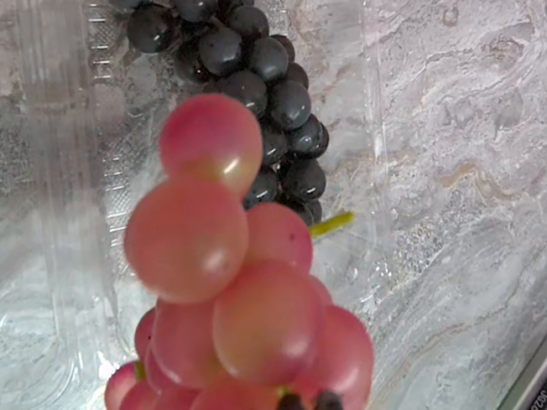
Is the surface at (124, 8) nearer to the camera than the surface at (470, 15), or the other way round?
The surface at (124, 8) is nearer the lens.
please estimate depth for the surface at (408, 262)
Maybe 0.343 m.
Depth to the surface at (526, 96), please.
I'd estimate 0.370 m.
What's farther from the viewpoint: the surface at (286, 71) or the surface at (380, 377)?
The surface at (380, 377) is further away.
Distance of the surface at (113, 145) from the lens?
The camera is 0.253 m from the surface at (113, 145).
